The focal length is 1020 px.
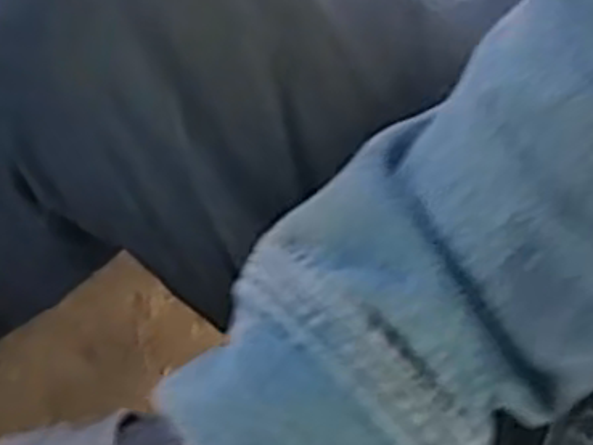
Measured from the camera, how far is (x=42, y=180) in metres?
0.507

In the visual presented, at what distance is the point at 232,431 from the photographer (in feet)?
1.103

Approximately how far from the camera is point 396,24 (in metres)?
0.438

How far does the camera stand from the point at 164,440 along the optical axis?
35.4cm

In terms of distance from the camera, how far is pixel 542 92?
1.085 feet

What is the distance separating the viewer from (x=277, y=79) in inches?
16.66

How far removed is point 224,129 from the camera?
1.382 ft

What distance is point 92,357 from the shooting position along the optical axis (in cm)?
85.0

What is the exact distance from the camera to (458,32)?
440mm

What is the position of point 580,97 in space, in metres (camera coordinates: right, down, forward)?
(0.082, -0.037, 0.324)
